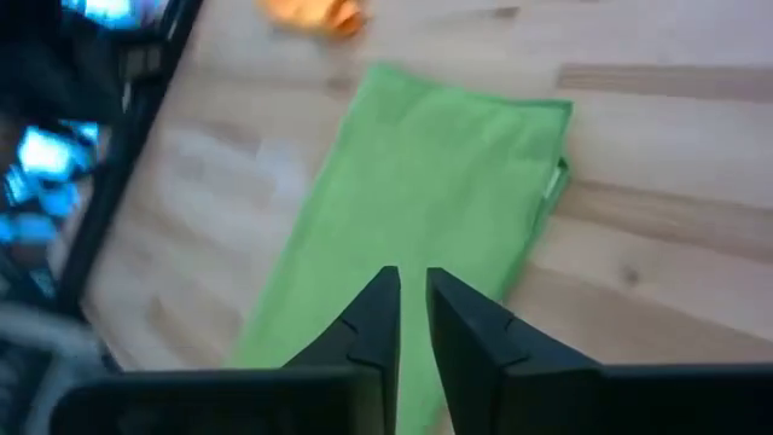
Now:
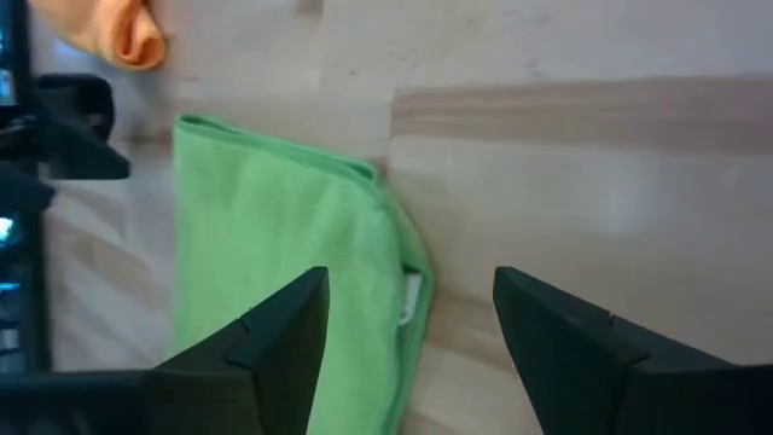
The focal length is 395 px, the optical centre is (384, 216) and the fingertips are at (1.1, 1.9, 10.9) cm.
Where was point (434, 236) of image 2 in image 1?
[577, 148]
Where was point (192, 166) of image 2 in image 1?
[378, 95]
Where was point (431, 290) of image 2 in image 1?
[566, 181]
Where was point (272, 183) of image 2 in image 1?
[446, 110]
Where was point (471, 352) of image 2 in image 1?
[592, 219]
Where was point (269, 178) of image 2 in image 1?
[445, 107]
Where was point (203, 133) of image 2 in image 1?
[398, 75]
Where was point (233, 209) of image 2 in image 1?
[400, 128]
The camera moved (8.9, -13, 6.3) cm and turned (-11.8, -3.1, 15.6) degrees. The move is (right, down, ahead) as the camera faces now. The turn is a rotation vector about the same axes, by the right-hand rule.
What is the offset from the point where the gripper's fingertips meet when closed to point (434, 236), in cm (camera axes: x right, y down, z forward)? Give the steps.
In image 1: (577, 148)
Lens distortion: small
With the camera's turn undone = (577, 148) rotated by (11.8, 3.1, -15.6) degrees = (580, -2)
Parallax in y = -2 - 236 = -238 px
Pixels from centre = -2 - 216 = -218 px
Depth = (focal length * move down - pixels from centre * move ahead) / parallax = (395 * (-13) - (-218) * 6.3) / (-238) = (-5135 - (-1373.4)) / (-238) = -3761.6 / (-238) = 15.8 cm
Right of the camera = (x - centre x) * depth / focal length = (434 - 384) * 15.8 / 395 = 2.0 cm
Down from the camera = (y - centre y) * depth / focal length = (236 - 216) * 15.8 / 395 = 0.8 cm
Offset = (right, down, depth) - fingertips = (2.0, 0.8, 15.8) - (1.1, 1.9, 10.9) = (0.9, -1.1, 4.9) cm
Is that point where the fingertips would close? no
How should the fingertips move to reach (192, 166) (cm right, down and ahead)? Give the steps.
In image 1: (378, 95)
Lens distortion: small
With the camera's turn undone = (378, 95) rotated by (11.8, 3.1, -15.6) degrees = (353, 4)
Parallax in y = 4 - 166 = -162 px
Pixels from centre = 4 - 216 = -212 px
Depth = (focal length * move down - pixels from centre * move ahead) / parallax = (395 * (-13) - (-212) * 6.3) / (-162) = (-5135 - (-1335.6)) / (-162) = -3799.4 / (-162) = 23.5 cm
Right of the camera = (x - centre x) * depth / focal length = (192 - 384) * 23.5 / 395 = -11.4 cm
Down from the camera = (y - centre y) * depth / focal length = (166 - 216) * 23.5 / 395 = -3.0 cm
Offset = (right, down, depth) - fingertips = (-11.4, -3.0, 23.5) - (1.1, 1.9, 10.9) = (-12.5, -4.9, 12.6) cm
Is that point where the fingertips would close? no
